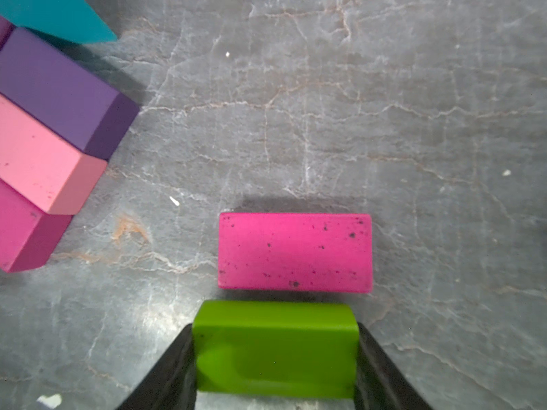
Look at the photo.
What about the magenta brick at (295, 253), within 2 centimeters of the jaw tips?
No.
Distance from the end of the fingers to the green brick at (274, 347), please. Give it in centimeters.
1.1 centimeters.
